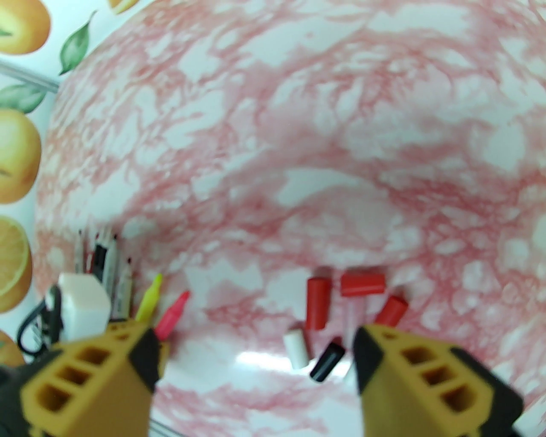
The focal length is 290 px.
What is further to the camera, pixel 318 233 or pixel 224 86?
pixel 224 86

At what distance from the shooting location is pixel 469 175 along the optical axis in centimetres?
15.7

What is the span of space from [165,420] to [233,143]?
0.341m

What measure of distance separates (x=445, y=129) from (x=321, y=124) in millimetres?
102

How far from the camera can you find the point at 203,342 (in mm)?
248

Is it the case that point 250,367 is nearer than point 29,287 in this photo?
Yes

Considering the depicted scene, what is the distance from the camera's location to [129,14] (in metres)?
0.454

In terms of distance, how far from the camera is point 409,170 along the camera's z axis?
7.10 inches

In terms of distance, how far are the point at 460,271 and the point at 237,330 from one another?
188 millimetres

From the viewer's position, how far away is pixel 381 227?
0.612ft

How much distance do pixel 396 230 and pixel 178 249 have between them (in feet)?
0.660

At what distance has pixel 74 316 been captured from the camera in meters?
0.149

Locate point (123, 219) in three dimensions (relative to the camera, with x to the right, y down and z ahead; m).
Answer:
(-0.166, 0.016, 0.329)

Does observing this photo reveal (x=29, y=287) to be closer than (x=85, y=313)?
No

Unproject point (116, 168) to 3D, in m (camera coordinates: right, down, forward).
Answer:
(-0.192, -0.051, 0.354)

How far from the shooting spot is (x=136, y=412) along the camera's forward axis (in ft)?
0.213

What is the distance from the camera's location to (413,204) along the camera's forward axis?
0.579 ft

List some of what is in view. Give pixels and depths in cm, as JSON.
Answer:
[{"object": "red cap", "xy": [318, 303], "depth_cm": 18.8}, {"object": "black cap", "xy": [327, 362], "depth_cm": 17.8}, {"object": "white cap", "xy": [296, 348], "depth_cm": 19.1}]
